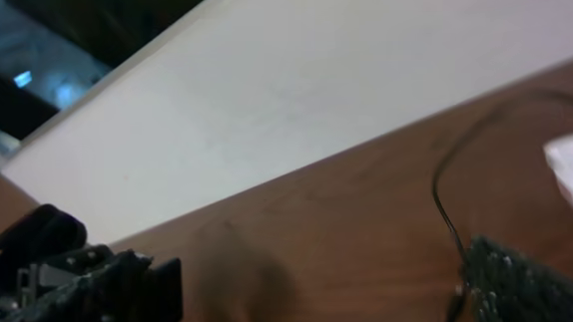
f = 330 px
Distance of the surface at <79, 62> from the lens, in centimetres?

67.8 centimetres.

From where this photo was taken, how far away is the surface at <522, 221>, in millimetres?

338 millimetres.

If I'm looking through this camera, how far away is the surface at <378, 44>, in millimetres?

526 millimetres.

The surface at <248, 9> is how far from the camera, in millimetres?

531 millimetres.

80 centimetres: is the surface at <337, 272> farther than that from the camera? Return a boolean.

False

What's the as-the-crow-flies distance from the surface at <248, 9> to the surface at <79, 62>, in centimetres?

40.1 centimetres.

